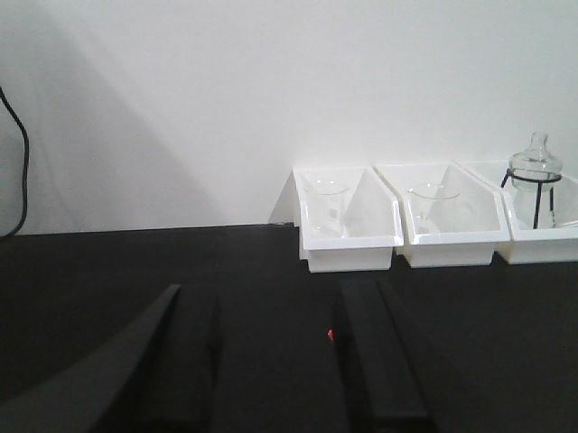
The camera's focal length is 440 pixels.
From this vantage point, how far off is pixel (x=252, y=234)?
Options: 205mm | 1720mm | 846mm | 416mm
846mm
What's the depth to pixel (x=454, y=410)?
Options: 69mm | 35mm
69mm
Let me know the depth of pixel (x=295, y=239).
Options: 823mm | 1725mm
823mm
How far into the scene is pixel (x=312, y=162), counting from the camera?
Options: 1850mm | 863mm
863mm
Camera distance of pixel (x=189, y=161)?
Options: 282mm | 489mm | 847mm
847mm
